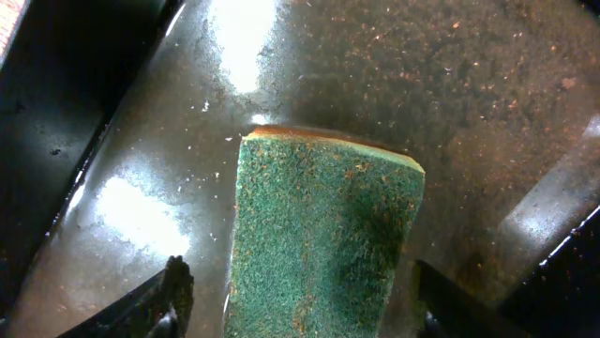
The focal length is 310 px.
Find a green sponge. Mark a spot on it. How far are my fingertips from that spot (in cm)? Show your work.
Where the fingertips would meet: at (297, 277), depth: about 9.5 cm
Green sponge: at (330, 191), depth: about 9.6 cm
Ahead = object depth - fingertip depth = 9.6 - 9.5 = 0.1 cm
Right of the fingertips: about 1.0 cm
Down from the fingertips: about -2.7 cm
Straight-line distance = sqrt(ahead^2 + right^2 + down^2) = sqrt(0.1^2 + 1.0^2 + (-2.7)^2) = 2.9 cm
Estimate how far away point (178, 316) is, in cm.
8.5
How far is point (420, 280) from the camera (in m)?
0.09
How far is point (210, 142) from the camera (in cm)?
11.6
